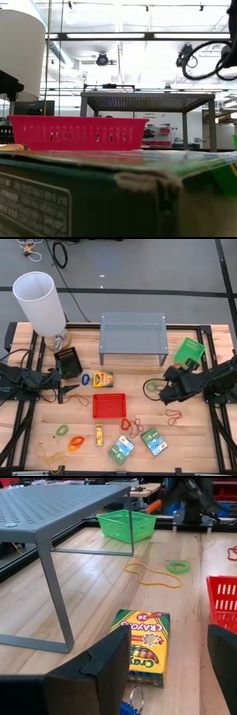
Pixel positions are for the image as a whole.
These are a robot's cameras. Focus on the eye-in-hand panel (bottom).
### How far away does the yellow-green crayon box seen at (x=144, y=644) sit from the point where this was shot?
~0.242 meters.

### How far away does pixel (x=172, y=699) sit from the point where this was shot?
~0.211 meters.

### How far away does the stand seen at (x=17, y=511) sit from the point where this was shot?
~0.272 meters.

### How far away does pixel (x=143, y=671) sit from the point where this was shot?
~0.214 meters.

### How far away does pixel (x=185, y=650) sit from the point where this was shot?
~0.261 meters.

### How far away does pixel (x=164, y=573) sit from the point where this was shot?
~0.434 meters.

